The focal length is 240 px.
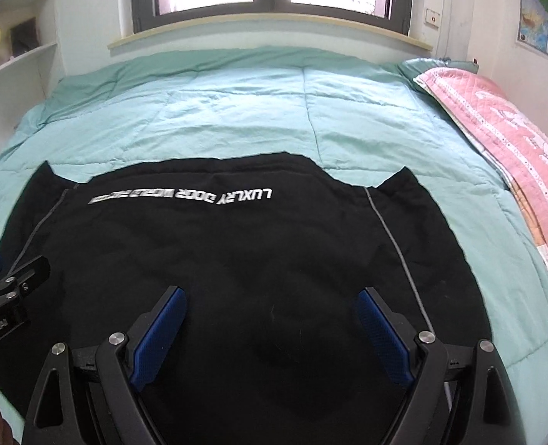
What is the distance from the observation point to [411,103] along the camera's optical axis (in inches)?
20.87

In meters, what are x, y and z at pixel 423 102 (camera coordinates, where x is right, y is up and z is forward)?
(0.461, 0.370, 0.548)

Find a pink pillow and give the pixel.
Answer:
[505,130]

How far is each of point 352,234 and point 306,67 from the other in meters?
0.689

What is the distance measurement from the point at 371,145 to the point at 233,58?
1.954 feet

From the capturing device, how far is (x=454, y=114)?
45.9cm

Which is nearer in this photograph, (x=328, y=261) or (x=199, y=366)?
(x=199, y=366)

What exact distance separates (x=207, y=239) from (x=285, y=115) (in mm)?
348

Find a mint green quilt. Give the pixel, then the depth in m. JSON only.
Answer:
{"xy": [236, 114], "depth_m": 0.424}

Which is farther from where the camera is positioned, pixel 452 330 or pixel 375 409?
pixel 452 330

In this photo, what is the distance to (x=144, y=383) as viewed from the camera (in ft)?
0.186

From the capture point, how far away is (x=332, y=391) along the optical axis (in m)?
0.097

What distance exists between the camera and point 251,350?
11.3 centimetres

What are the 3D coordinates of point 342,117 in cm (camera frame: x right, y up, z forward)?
(13.7, 21.1, 42.5)

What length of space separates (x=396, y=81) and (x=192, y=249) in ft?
2.757

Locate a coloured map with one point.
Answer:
[544, 33]

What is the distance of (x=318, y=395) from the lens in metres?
0.096

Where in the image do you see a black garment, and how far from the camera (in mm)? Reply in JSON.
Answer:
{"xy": [236, 276], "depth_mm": 145}

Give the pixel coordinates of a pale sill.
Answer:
(274,17)

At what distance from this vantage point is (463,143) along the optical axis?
0.433m

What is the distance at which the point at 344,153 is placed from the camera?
1.171 feet

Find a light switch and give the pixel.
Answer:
[432, 17]

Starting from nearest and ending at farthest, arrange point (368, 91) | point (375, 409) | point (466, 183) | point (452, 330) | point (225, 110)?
1. point (375, 409)
2. point (452, 330)
3. point (466, 183)
4. point (225, 110)
5. point (368, 91)
